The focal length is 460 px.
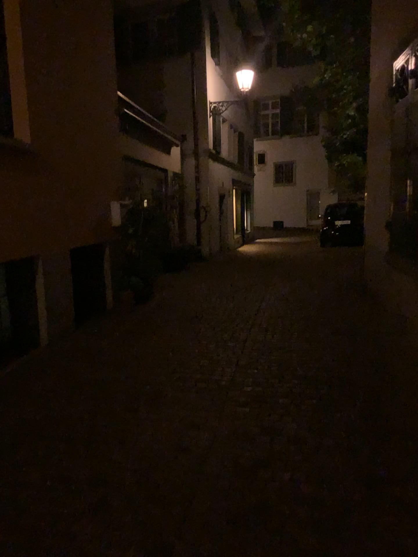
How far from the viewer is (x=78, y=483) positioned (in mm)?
2506

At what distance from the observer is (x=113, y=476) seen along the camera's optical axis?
2.57 metres

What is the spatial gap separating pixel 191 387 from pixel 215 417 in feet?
1.88

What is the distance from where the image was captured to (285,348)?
4770 millimetres

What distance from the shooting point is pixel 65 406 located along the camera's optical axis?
135 inches

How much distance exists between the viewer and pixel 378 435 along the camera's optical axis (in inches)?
115

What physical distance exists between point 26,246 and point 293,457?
10.5 ft

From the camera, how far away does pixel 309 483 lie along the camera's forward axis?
247 cm

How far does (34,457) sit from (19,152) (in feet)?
9.25

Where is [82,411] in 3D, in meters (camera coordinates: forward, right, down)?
(3.35, -0.91, 1.01)

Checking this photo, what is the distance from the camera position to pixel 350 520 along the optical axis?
2.16 meters

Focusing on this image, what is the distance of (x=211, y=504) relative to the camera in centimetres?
233

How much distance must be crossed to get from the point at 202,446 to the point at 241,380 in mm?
1097

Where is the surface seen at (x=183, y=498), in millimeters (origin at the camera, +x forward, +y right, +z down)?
(2385, -130, 1165)

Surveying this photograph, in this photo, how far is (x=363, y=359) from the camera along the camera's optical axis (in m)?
4.33

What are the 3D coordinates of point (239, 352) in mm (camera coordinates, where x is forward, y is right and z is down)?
(4676, 317, 810)

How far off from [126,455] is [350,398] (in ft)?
5.65
